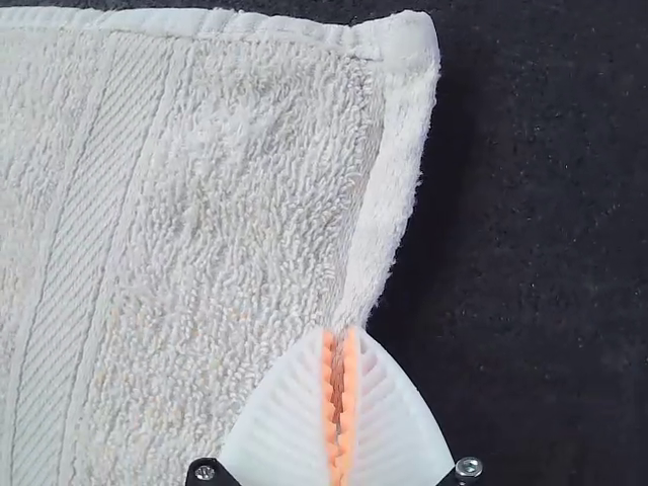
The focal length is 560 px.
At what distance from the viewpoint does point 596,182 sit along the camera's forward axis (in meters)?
0.135

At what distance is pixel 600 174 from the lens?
0.135 m

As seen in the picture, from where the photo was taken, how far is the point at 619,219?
133 mm

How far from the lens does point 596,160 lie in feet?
0.447

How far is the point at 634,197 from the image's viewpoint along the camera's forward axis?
0.434 feet

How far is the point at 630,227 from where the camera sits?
0.132 meters
